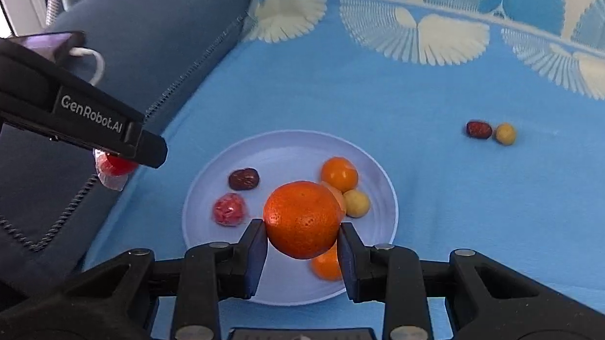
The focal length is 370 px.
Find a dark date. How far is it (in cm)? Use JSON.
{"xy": [244, 179], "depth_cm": 36.3}
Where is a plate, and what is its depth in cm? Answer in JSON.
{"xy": [287, 144], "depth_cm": 40.1}
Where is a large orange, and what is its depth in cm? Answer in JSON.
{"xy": [304, 220], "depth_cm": 12.6}
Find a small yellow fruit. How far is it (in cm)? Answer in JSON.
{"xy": [357, 203], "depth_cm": 33.2}
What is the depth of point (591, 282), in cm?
25.5
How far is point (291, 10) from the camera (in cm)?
65.0
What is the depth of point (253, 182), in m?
0.363
